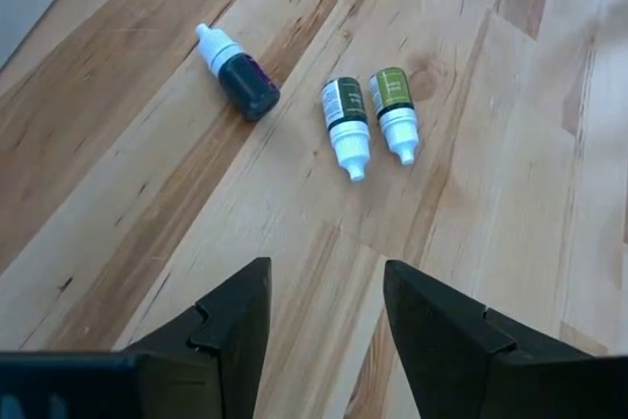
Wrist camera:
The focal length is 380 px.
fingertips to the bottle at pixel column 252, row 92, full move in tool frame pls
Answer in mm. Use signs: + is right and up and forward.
-32, 49, 78
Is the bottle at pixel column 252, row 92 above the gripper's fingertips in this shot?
yes
